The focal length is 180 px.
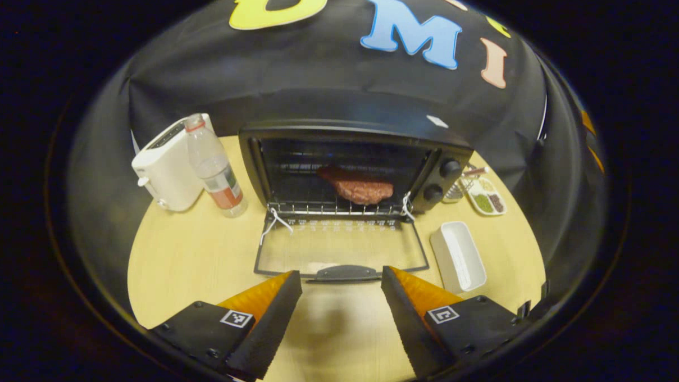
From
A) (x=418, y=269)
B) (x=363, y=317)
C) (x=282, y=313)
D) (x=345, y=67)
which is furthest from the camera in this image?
(x=345, y=67)

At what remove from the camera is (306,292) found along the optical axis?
22.6cm

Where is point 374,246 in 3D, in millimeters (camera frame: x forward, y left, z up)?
(294, -61, -110)

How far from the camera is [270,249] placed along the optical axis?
0.273m

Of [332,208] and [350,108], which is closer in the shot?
[350,108]

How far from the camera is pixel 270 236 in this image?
289 mm

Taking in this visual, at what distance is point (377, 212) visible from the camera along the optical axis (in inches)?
11.73

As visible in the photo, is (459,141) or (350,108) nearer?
(459,141)

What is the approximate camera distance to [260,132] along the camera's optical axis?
0.189 meters

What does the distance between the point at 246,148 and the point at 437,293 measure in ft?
0.846

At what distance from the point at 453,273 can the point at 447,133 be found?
0.847ft

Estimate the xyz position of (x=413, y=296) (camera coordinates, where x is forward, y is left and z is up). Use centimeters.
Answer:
(8.9, -4.7, -7.6)

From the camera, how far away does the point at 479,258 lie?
0.230 m

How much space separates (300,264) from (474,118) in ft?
2.636

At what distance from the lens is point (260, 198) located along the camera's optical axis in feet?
0.927

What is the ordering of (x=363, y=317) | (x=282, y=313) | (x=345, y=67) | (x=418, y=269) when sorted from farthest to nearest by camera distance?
(x=345, y=67) → (x=418, y=269) → (x=363, y=317) → (x=282, y=313)

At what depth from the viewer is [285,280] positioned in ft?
0.391

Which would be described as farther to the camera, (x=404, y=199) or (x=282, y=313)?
(x=404, y=199)

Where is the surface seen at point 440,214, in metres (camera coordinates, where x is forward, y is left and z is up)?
(0.360, -0.228, -0.059)

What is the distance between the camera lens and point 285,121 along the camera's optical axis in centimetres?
19.8

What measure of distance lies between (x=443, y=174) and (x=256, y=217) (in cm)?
34.2

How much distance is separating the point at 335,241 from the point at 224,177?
0.719 ft

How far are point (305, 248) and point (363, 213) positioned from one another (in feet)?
0.388
